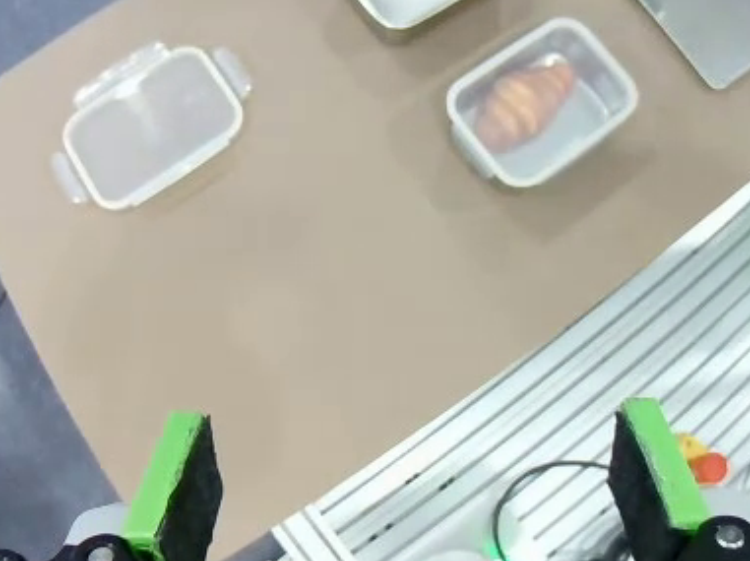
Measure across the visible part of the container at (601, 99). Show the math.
Actual size ≈ 14.0 cm
Opposite edges: (501, 51), (578, 159)
Size in pixels = √((578 - 501)² + (159 - 51)²) = 133 px
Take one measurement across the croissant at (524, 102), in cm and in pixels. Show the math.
Actual size ≈ 7.3 cm
Opposite edges: (500, 78), (547, 125)
Size in pixels = √((547 - 500)² + (125 - 78)²) = 66 px
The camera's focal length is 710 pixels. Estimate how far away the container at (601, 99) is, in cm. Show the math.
Depth = focal length · actual size / size in pixels = 710 · 14.0 / 133 = 74.7 cm
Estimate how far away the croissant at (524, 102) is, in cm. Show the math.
Depth = focal length · actual size / size in pixels = 710 · 7.3 / 66 = 78.5 cm
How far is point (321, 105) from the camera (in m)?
0.761
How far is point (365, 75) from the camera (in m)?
0.774
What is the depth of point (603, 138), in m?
0.779
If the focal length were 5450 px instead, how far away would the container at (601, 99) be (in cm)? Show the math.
Depth = focal length · actual size / size in pixels = 5450 · 14.0 / 133 = 573.7 cm
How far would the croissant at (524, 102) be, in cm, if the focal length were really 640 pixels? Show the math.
Depth = focal length · actual size / size in pixels = 640 · 7.3 / 66 = 70.8 cm
